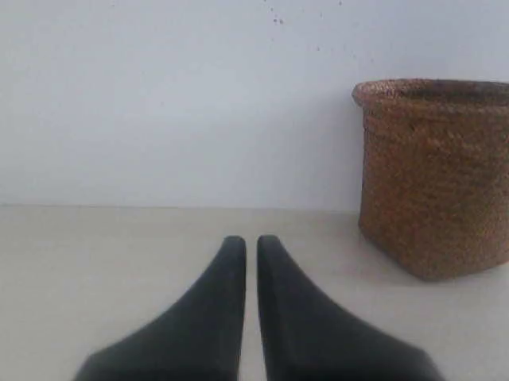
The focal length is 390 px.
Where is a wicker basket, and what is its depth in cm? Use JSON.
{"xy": [437, 175], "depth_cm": 45.9}
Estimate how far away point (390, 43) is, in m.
0.600
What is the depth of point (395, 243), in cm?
53.6
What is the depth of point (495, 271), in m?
0.549
